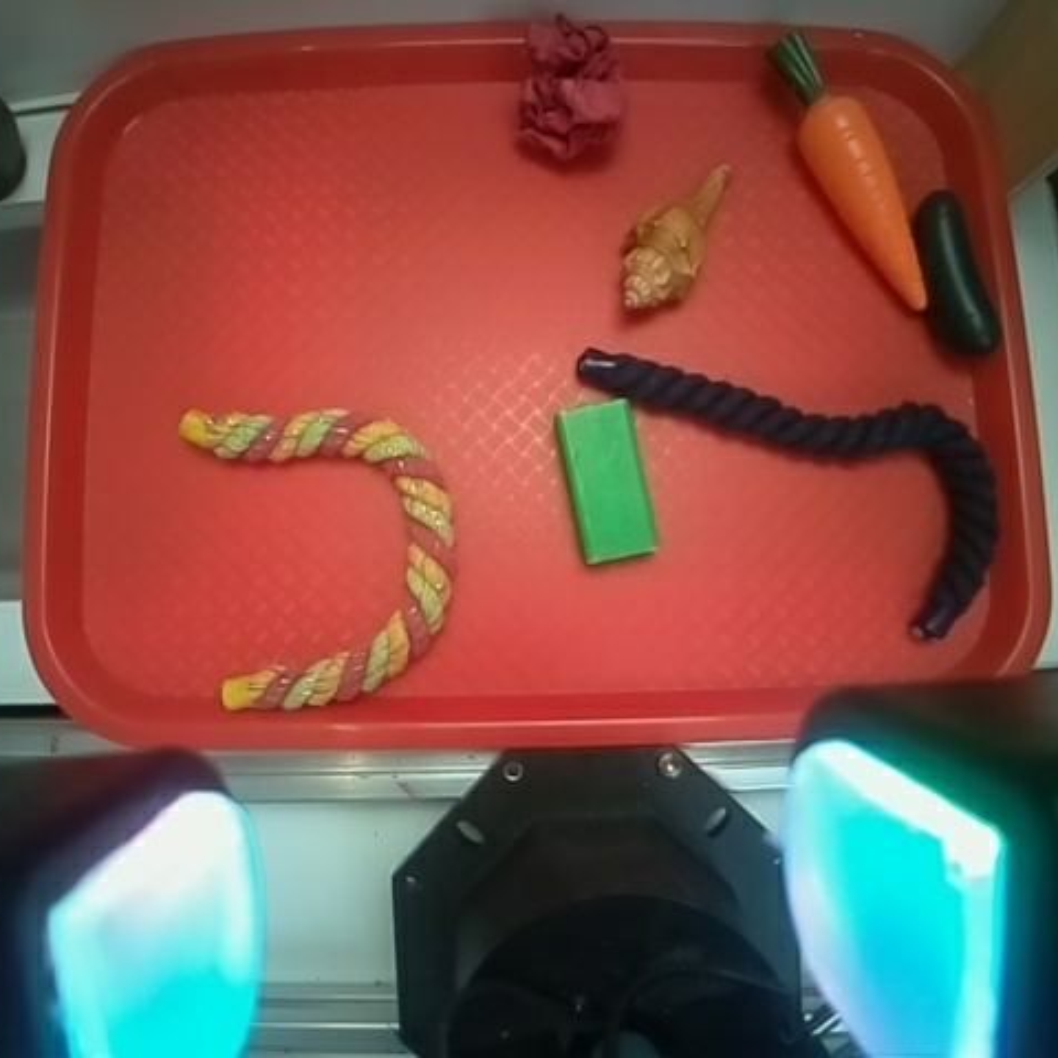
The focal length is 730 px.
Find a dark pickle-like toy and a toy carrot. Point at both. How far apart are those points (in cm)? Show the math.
Dark pickle-like toy: pixel (957, 270), depth ≈ 28.2 cm
Toy carrot: pixel (854, 179), depth ≈ 28.7 cm
Offset in the image plane ≈ 5.5 cm
Depth offset = 28.7 - 28.2 = 0.5 cm
Distance = sqrt(offset in the image plane^2 + depth offset^2) = sqrt(5.5^2 + 0.5^2) = 5.5 cm
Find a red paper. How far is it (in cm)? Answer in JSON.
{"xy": [571, 91], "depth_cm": 28.8}
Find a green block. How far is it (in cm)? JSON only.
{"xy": [609, 483], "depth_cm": 28.5}
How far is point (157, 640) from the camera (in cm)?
28.8
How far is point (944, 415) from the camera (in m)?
0.290
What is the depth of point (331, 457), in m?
0.296
